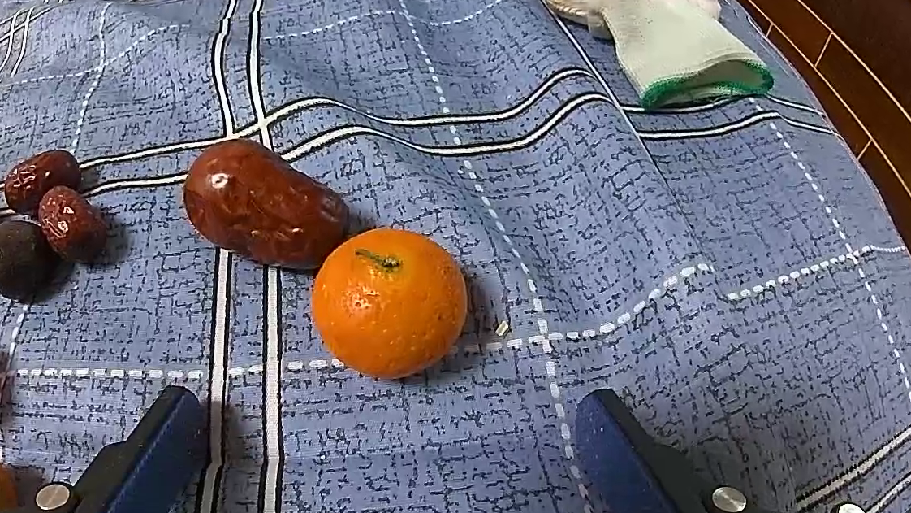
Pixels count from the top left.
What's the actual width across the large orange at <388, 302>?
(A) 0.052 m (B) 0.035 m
(B)
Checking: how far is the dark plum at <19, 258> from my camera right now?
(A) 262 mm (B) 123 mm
(B)
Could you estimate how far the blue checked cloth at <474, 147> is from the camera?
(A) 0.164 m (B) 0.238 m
(A)
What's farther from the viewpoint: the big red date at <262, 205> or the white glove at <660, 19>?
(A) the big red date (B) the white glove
(B)
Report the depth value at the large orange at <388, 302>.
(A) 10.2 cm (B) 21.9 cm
(A)
